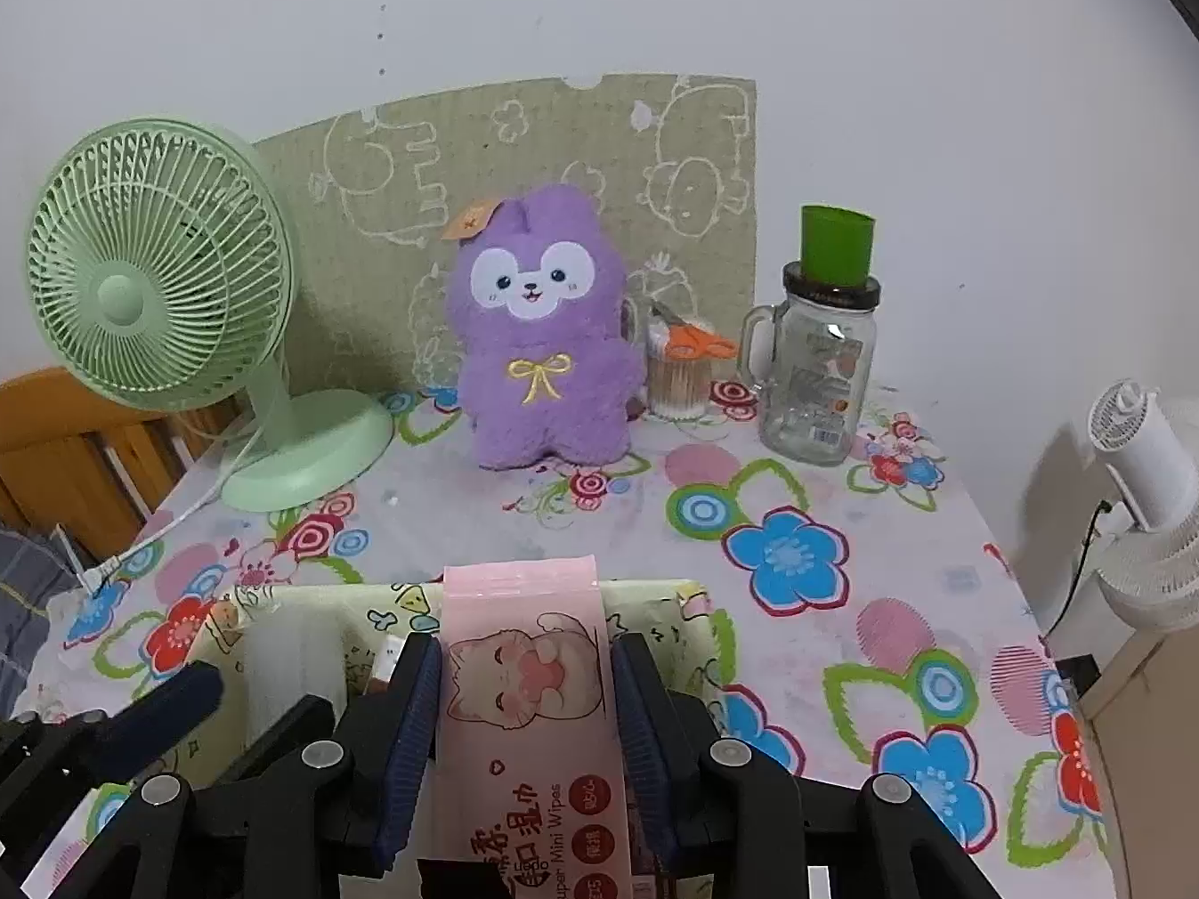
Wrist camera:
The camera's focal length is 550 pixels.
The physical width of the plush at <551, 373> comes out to five inches.
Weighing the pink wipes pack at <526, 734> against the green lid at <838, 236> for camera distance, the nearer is the pink wipes pack.
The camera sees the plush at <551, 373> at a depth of fifteen inches.
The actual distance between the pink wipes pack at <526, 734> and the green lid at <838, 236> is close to fourteen inches.
